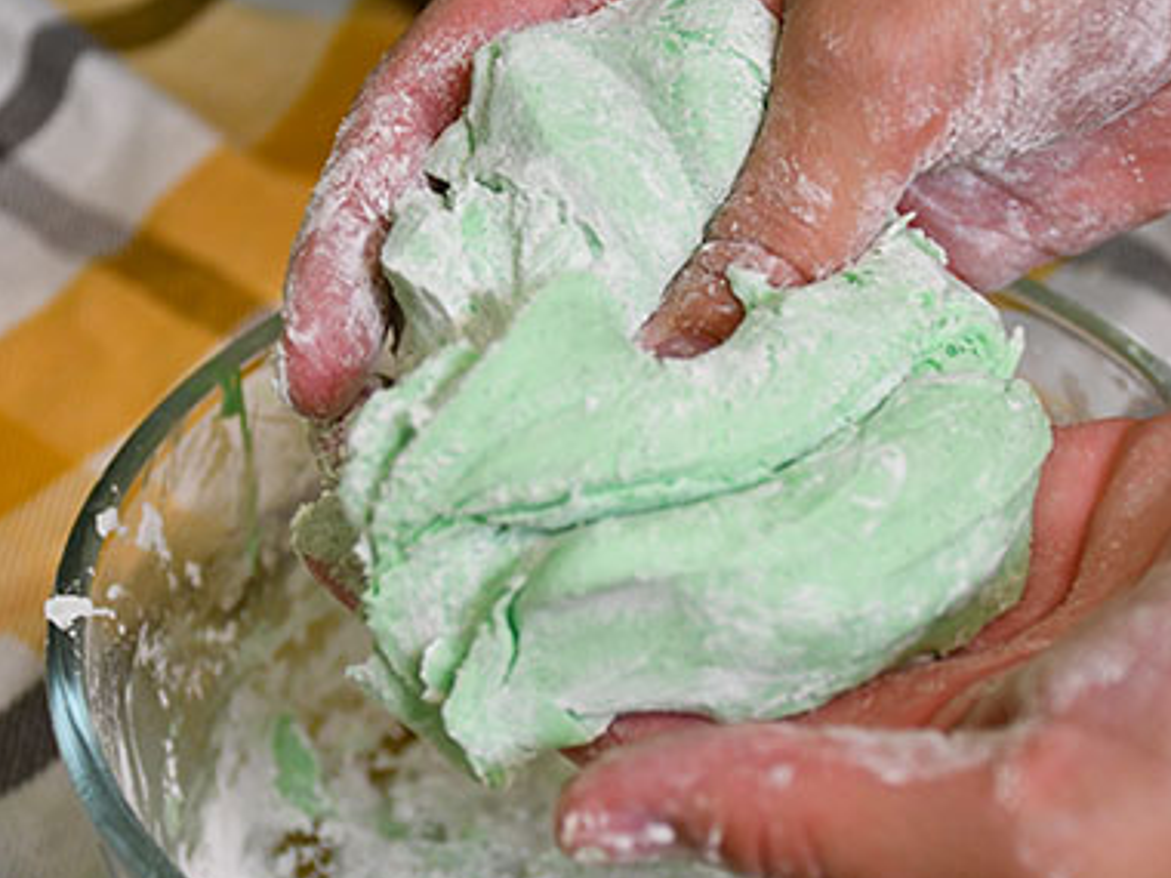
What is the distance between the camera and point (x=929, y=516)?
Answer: ~451 mm
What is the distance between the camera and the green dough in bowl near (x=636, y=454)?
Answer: ~444 mm
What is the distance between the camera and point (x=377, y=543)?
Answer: ~453 mm
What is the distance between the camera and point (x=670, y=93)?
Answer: ~501 mm
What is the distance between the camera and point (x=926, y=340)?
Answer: ~478 mm
